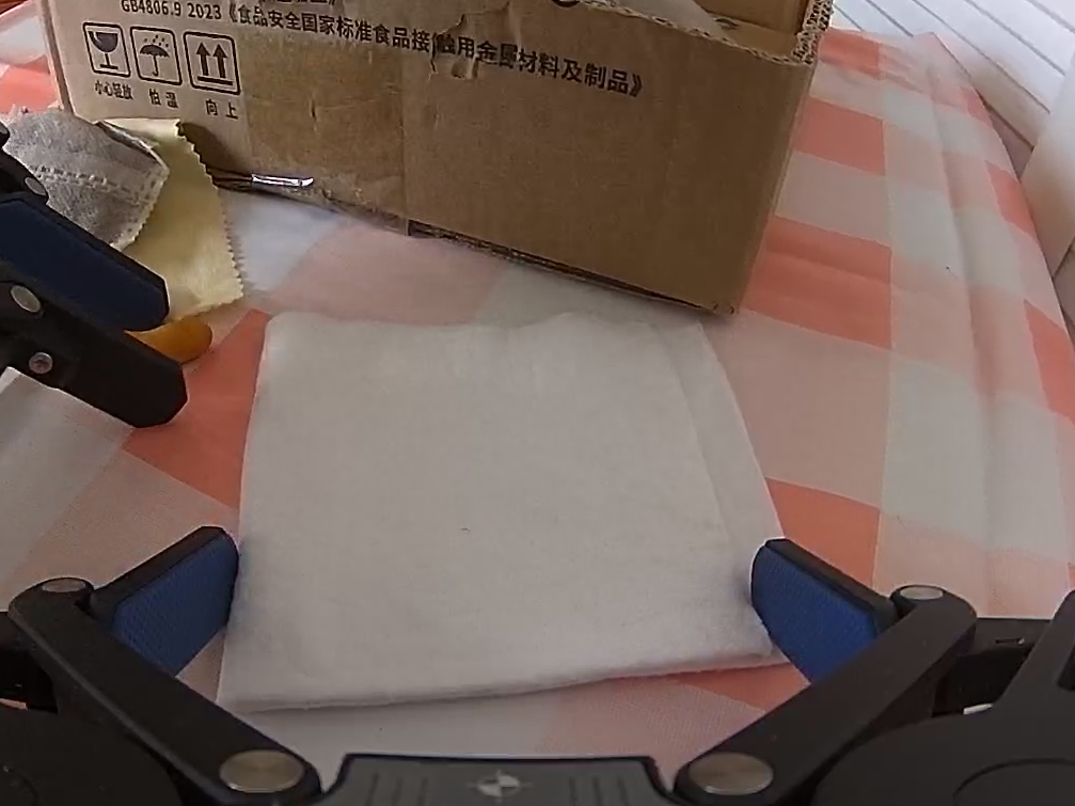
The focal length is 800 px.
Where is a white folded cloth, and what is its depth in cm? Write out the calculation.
Position in the image: (492, 479)
Edges: (239, 512), (773, 509)
Size in pixels = √((773 − 239)² + (512 − 509)²) = 534 px
Actual size ≈ 11.4 cm
Depth = focal length × actual size ÷ size in pixels = 800 × 11.4 ÷ 534 = 17.1 cm
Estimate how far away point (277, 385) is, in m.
0.185
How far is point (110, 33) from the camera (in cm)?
22.6
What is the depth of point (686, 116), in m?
0.175
